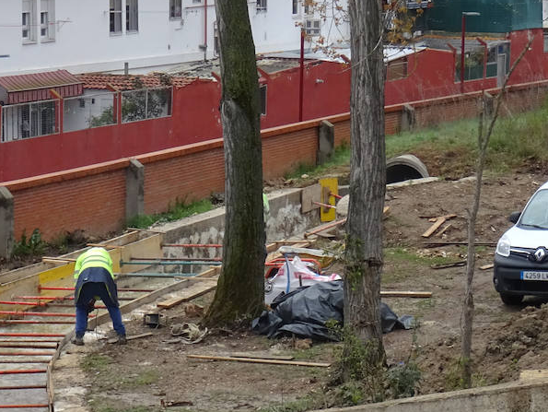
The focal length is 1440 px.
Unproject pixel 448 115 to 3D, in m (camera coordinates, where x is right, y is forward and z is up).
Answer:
(4.21, 35.29, 2.17)

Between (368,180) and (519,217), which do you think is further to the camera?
(519,217)

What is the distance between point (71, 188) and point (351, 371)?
12231 mm

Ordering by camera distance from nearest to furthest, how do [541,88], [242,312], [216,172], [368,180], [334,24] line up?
1. [368,180]
2. [242,312]
3. [216,172]
4. [541,88]
5. [334,24]

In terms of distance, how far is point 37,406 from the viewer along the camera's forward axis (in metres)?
15.7

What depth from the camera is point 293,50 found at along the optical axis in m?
49.0

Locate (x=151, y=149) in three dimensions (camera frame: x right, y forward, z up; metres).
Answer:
(-2.41, 28.32, 1.11)

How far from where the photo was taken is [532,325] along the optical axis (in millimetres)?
14244

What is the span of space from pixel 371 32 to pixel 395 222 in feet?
31.2

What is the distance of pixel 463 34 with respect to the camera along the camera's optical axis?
34422mm

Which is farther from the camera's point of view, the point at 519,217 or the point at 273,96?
the point at 273,96

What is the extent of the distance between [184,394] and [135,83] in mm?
24156

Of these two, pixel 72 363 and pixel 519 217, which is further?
pixel 519 217

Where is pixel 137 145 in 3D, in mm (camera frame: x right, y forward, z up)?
(-2649, 27931, 1182)

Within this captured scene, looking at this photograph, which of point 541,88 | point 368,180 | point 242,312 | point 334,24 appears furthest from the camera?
point 334,24

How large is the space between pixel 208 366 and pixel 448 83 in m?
22.4

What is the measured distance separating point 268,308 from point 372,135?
3.76 metres

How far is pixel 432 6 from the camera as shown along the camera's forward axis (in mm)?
52598

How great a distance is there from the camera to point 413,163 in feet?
92.2

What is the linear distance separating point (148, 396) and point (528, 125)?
1800cm

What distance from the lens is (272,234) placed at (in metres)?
25.4

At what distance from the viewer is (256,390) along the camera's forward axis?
45.9 feet

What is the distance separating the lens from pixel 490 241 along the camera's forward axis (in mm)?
22230
